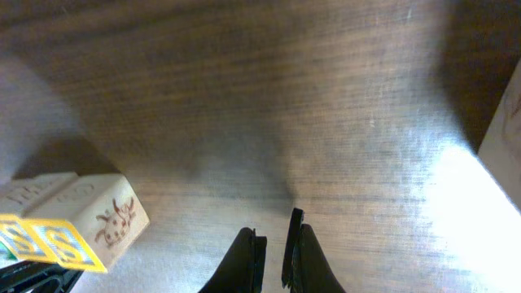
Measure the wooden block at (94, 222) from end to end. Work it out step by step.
Real span ≈ 4.1 cm
Endpoints: (62, 190), (124, 252)
Span in the image = √((124 − 62)² + (252 − 190)²) = 88 px
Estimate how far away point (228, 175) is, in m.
0.11
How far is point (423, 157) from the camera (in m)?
0.08
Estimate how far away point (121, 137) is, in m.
0.11
